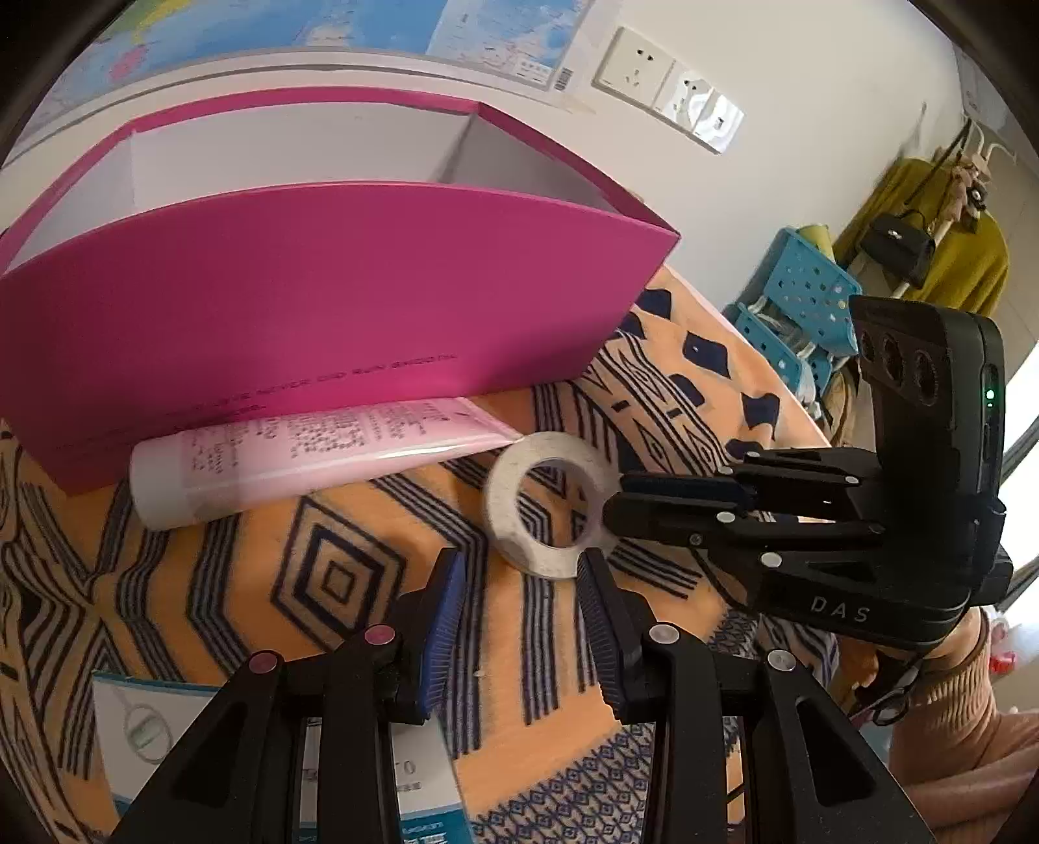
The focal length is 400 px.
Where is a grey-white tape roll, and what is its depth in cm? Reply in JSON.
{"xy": [539, 449], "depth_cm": 16.1}
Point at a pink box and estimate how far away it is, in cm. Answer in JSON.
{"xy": [290, 250], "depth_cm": 8.4}
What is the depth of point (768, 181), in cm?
47.5
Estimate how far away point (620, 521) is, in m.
0.148
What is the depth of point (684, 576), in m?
0.176
